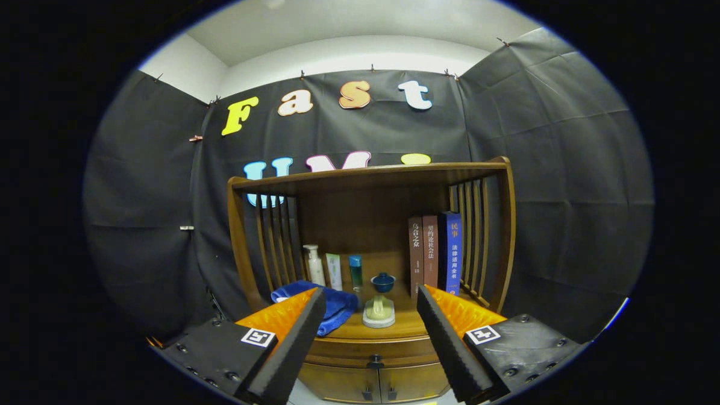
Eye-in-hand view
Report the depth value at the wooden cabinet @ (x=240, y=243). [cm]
34.4
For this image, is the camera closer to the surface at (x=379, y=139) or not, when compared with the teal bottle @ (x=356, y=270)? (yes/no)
No
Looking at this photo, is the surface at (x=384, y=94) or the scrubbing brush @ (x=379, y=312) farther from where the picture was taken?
surface at (x=384, y=94)
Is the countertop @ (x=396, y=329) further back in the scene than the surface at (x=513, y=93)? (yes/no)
No
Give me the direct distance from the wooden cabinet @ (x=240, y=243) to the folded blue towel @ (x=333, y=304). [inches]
10.1
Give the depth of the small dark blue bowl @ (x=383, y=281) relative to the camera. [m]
0.531
